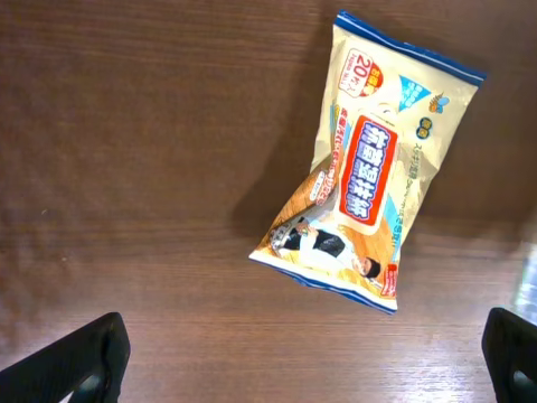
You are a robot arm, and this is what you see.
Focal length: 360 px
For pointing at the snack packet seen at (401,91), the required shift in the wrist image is up.
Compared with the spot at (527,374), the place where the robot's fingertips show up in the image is higher.
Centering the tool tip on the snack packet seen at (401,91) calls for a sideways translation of 8 cm to the right.
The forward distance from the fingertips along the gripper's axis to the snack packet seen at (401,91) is 24 cm.
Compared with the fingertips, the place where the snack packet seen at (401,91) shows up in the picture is higher.
